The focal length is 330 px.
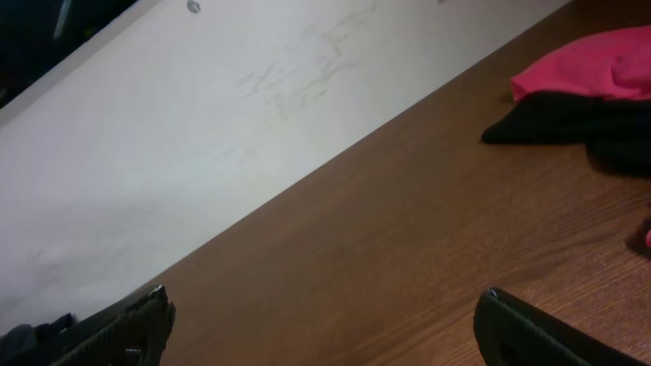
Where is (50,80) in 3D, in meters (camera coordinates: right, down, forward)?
(-0.432, -0.160, 0.518)

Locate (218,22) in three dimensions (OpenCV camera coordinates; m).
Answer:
(-0.164, -0.250, 0.515)

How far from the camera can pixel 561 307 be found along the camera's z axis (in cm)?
22.0

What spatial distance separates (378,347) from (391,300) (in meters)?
0.044

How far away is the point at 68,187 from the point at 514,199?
2.269 feet

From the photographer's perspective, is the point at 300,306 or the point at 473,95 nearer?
the point at 300,306

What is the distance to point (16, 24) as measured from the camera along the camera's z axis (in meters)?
0.494

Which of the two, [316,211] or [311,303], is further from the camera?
[316,211]

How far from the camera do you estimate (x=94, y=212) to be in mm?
609

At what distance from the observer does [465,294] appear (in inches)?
10.49

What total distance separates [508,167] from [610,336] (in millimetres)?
190

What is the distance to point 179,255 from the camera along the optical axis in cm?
67.0

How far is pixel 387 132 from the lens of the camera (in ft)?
1.912

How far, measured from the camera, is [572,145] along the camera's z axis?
322 mm

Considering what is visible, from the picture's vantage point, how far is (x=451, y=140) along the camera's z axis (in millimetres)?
448

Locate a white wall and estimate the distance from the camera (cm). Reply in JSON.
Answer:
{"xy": [203, 132], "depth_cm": 57.9}

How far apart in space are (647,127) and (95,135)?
0.714 m

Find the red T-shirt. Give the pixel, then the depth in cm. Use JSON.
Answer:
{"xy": [590, 61], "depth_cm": 35.4}

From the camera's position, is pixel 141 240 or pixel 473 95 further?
pixel 141 240
